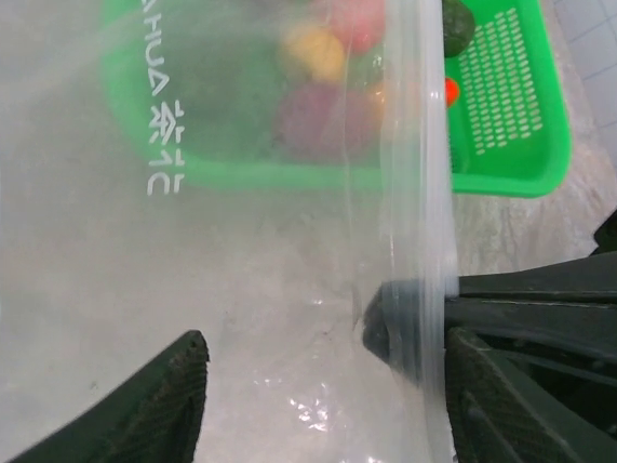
### Holding the camera still, in which sideways direction must the green basket seen at (509, 132) be moved to be centred in the image?
left

### Which way — left or right — should the gripper slide to line up with the food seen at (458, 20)?
right

### With the green basket seen at (509, 132) as the reference, is the food down or up on screen?
up

### Will the fingertips go beyond the food if the gripper is pushed forward 700 mm?
yes

